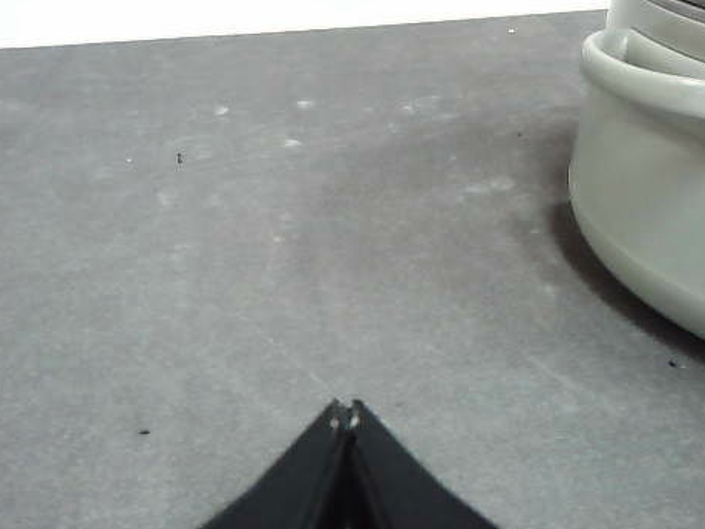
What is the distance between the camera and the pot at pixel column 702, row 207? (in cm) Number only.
26.0
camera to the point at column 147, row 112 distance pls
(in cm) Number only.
54.2
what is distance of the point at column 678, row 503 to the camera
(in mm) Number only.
240
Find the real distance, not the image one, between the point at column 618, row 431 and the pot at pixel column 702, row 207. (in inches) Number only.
3.5
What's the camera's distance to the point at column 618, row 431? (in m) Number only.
0.267
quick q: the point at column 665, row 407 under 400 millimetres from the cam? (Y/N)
Y
